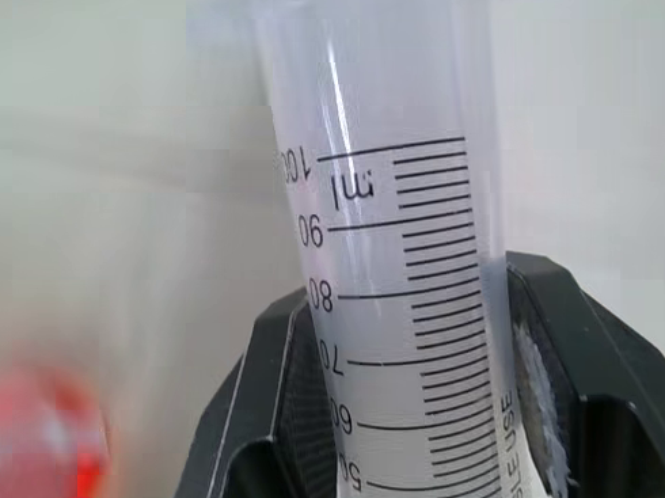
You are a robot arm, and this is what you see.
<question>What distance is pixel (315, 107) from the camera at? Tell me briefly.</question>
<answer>Approximately 7.7 cm.</answer>
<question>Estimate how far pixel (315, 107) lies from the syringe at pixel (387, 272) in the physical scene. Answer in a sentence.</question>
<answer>It's about 2.6 cm.</answer>
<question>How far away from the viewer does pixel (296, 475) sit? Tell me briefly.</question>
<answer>Somewhere near 6.4 cm.</answer>
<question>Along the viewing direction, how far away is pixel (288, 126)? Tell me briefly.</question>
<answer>About 8.1 cm.</answer>
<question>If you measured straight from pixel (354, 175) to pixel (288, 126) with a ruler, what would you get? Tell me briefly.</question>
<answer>Looks like 1.4 cm.</answer>
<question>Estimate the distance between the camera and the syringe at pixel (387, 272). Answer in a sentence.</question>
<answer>That's 7.5 cm.</answer>
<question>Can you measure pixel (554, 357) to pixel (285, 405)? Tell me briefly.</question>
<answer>Looks like 3.3 cm.</answer>
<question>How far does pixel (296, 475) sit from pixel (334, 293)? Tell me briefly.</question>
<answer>Roughly 2.6 cm.</answer>
